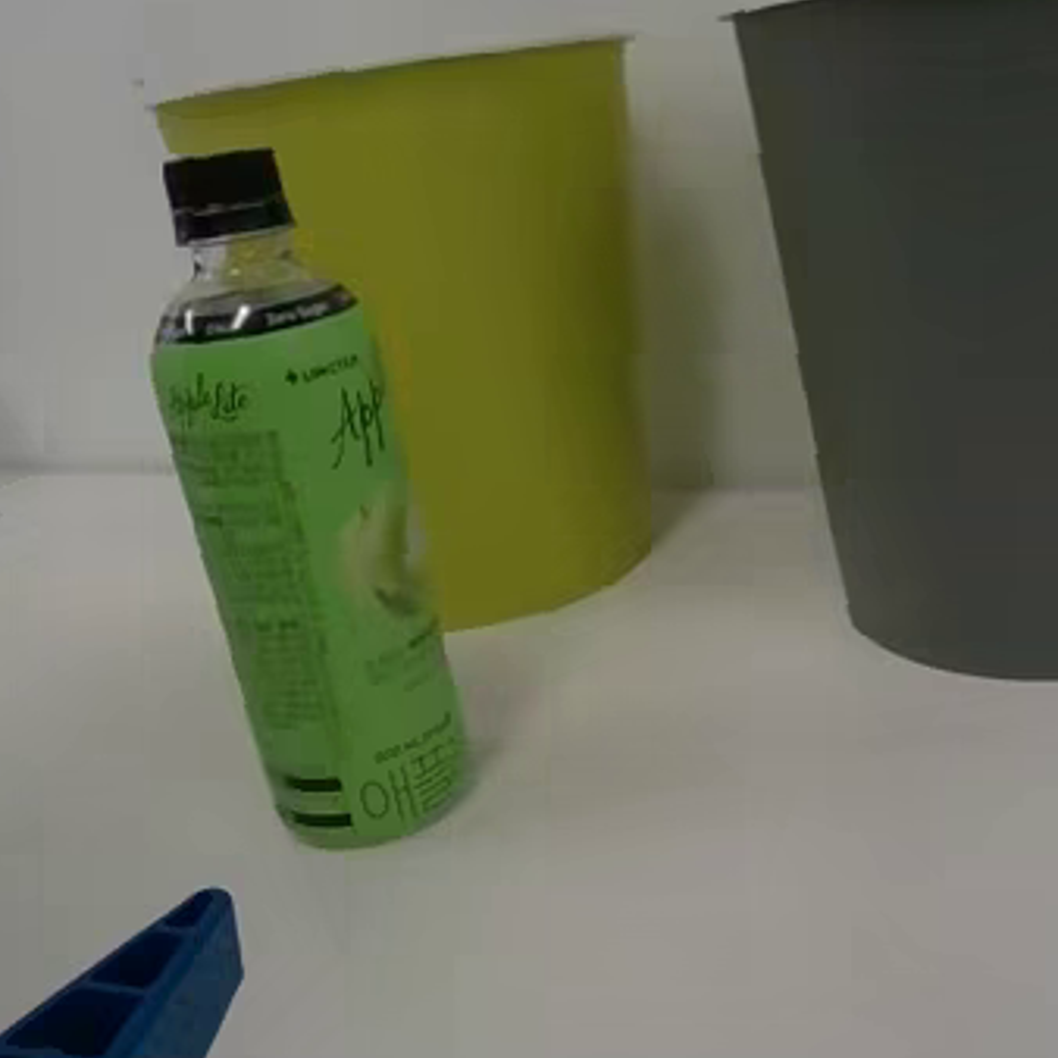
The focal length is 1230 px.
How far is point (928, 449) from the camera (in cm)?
40.9
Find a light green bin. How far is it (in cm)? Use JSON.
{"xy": [471, 317], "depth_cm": 47.6}
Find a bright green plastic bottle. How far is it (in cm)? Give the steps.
Position in the image: (298, 514)
Edge pixels: (213, 154), (384, 840)
Apparent size = sqrt((384 - 213)^2 + (840 - 154)^2) = 707 px
Real size ≈ 20.5 cm
Depth = focal length * real size / apparent size = 1230 * 20.5 / 707 = 35.7 cm
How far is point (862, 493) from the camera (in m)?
0.442
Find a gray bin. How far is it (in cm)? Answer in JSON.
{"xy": [1053, 298], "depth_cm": 37.1}
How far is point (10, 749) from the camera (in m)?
0.481
